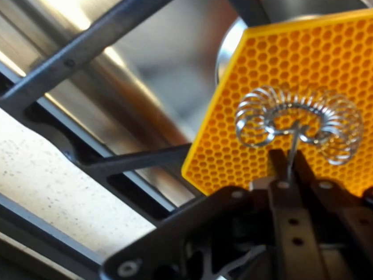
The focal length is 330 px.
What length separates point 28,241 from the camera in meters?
0.31

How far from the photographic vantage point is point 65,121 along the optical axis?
8.52 inches

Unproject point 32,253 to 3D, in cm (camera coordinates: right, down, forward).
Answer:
(-14.9, 11.1, 34.0)

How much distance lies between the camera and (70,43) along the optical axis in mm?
166

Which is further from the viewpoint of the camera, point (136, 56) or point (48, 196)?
point (48, 196)

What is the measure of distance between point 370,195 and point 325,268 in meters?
0.05

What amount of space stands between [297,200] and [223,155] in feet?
0.27

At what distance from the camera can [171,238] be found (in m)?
0.10

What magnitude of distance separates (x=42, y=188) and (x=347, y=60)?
259 millimetres

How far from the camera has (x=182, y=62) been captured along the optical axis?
0.786 ft

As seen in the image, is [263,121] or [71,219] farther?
[71,219]

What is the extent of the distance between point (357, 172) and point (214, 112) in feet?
0.34

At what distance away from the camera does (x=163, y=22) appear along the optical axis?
0.22 m

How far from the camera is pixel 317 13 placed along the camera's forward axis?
0.21m

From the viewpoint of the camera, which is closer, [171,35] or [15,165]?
[171,35]

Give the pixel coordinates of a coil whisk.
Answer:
(297,136)

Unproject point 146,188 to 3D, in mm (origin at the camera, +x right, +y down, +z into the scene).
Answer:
(-29, 35, 244)

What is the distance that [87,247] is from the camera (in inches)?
13.66
